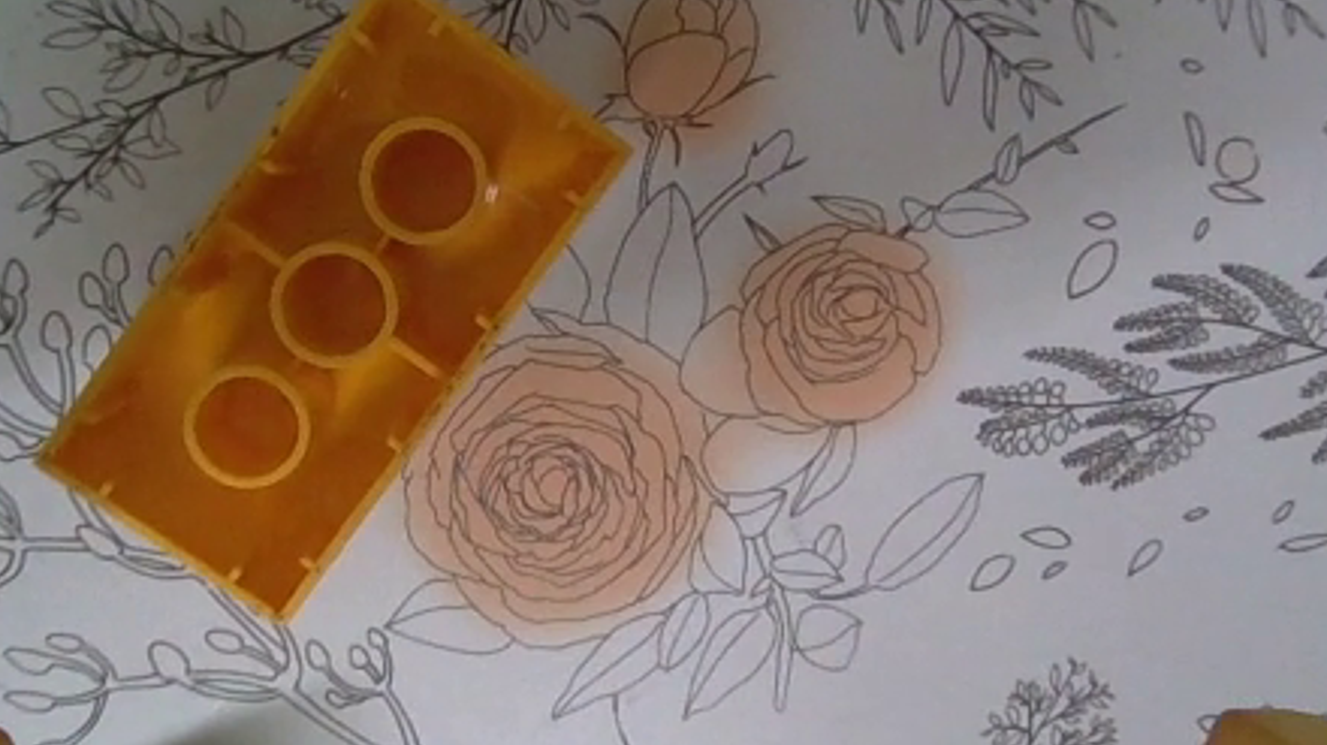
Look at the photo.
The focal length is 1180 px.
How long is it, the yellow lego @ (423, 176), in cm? Estimated 6.3 centimeters.
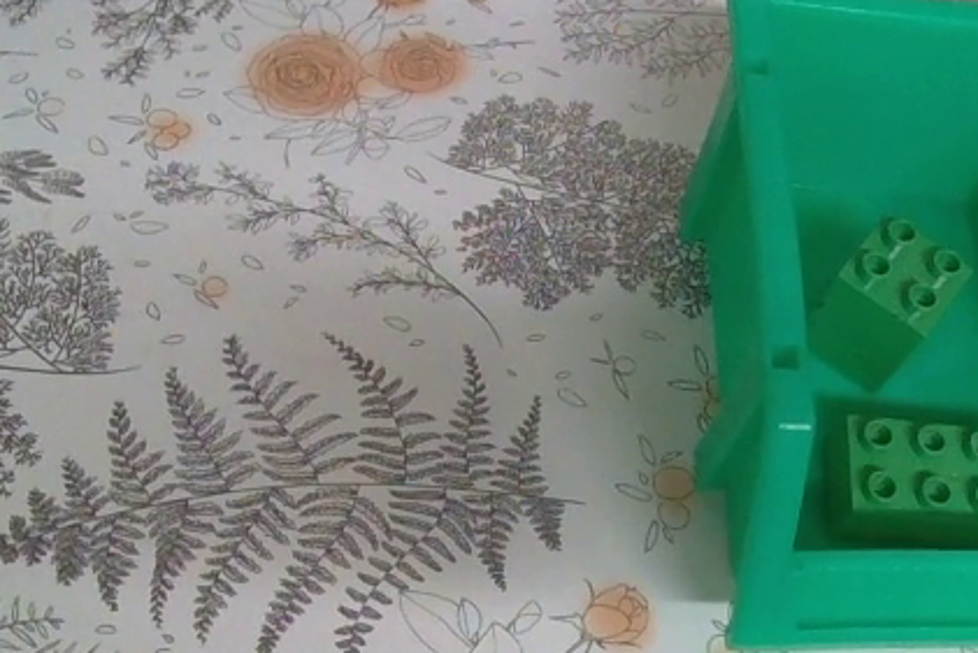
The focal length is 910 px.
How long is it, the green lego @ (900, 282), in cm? Estimated 4.8 centimeters.
